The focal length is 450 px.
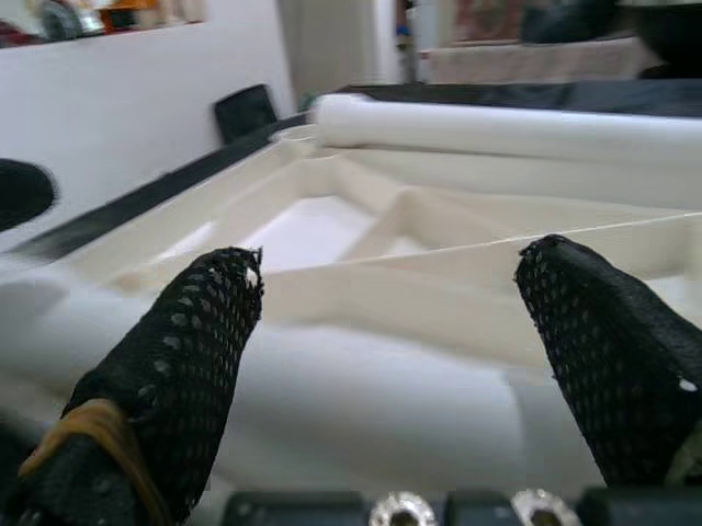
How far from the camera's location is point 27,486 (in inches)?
2.09

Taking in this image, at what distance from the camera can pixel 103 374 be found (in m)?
0.06

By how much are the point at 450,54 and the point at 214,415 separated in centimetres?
113.2

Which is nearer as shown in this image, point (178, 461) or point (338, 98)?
point (178, 461)

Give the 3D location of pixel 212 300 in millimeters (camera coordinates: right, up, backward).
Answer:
(-25, -8, -79)

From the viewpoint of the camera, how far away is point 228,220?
1.058 ft

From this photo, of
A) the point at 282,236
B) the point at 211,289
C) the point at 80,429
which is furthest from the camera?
the point at 282,236

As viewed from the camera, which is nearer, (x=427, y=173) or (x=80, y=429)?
(x=80, y=429)

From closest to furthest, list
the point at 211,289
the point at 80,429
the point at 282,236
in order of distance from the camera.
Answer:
the point at 80,429 < the point at 211,289 < the point at 282,236

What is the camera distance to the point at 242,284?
93 millimetres

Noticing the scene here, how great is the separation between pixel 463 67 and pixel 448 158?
848 millimetres

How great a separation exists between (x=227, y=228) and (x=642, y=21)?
2.824 feet

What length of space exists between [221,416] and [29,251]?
341 mm

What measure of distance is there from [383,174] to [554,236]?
24.7 centimetres

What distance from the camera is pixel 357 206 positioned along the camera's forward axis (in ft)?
1.12

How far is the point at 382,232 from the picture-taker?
0.28m

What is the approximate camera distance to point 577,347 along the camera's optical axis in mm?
78

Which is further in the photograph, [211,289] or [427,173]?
[427,173]

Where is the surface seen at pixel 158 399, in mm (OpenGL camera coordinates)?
(-26, -19, -59)

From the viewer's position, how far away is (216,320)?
78mm

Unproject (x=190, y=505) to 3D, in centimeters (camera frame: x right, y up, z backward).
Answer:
(-2.4, -3.7, -6.7)

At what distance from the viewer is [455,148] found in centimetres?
32.0

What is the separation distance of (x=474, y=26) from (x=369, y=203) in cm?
89.7
